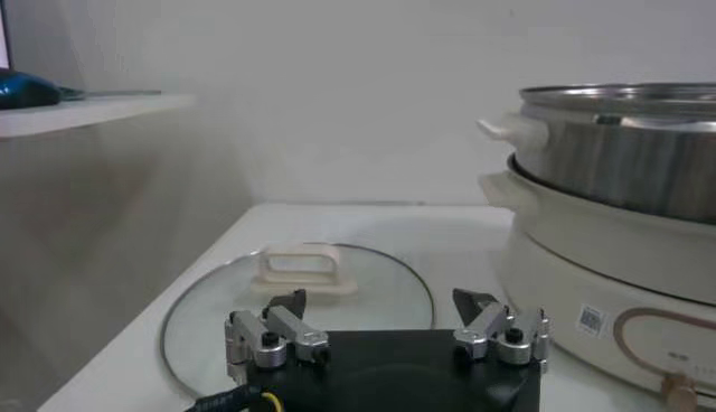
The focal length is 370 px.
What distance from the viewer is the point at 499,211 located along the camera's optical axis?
65.1 centimetres

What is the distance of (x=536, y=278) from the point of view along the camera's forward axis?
33.0 centimetres

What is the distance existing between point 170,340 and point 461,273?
0.331 m

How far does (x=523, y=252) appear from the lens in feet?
1.147

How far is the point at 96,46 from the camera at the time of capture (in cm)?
62.8

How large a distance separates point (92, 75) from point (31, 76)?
0.338 m

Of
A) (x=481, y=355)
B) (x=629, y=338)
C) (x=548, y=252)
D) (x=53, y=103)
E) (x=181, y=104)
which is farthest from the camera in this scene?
(x=181, y=104)

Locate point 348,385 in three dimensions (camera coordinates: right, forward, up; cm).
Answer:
(-0.5, 13.2, -6.3)

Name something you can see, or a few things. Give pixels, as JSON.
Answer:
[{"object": "glass lid", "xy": [369, 296]}]

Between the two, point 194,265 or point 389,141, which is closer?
point 194,265

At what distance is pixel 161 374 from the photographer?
1.035 ft

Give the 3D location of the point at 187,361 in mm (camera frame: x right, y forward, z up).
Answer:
(-156, 327, -136)

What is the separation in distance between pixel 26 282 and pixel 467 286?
3.099 ft

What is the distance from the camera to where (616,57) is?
585mm

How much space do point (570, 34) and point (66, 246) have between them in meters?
1.035

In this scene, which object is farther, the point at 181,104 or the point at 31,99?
the point at 181,104

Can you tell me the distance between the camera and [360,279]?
1.459 feet

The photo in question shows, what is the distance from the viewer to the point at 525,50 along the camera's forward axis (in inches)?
23.22
